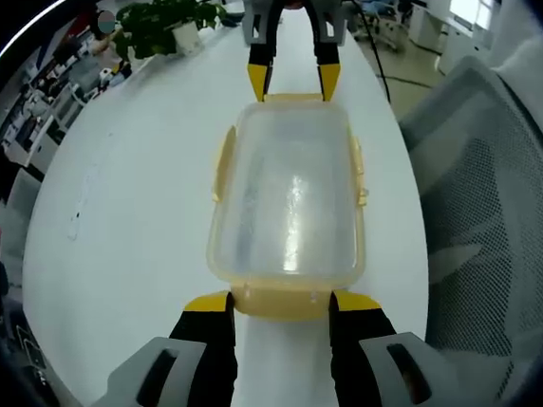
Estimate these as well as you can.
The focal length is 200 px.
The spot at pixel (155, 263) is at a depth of 21.6 centimetres.
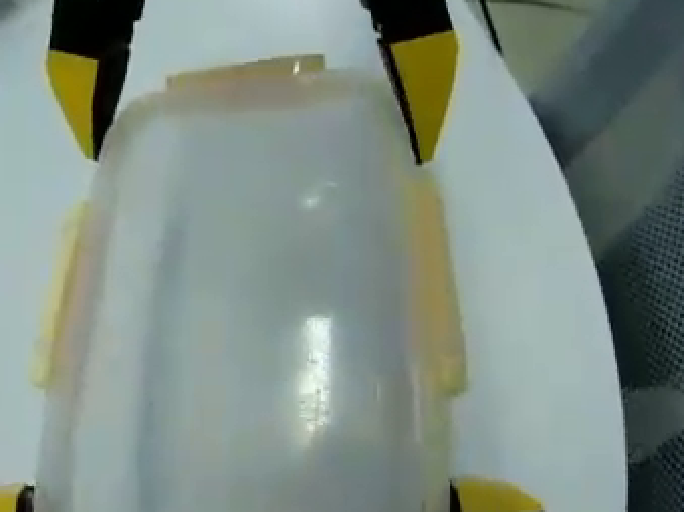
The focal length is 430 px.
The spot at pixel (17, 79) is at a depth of 28.5 centimetres.
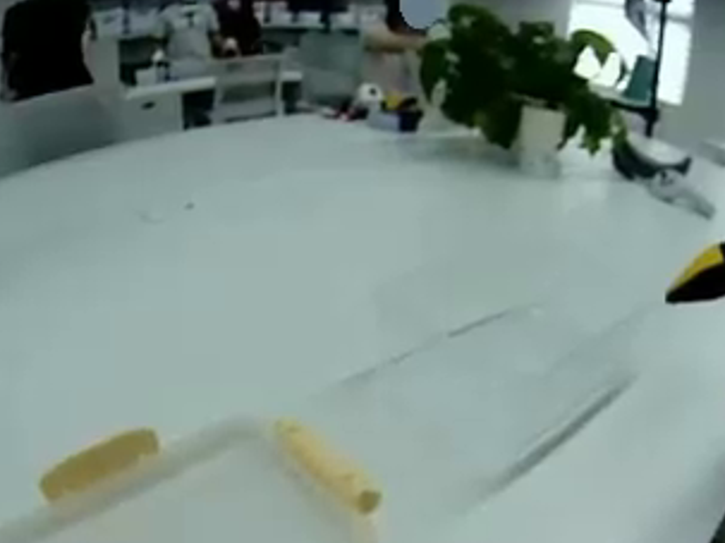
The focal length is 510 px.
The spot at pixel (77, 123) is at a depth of 96.1 centimetres.
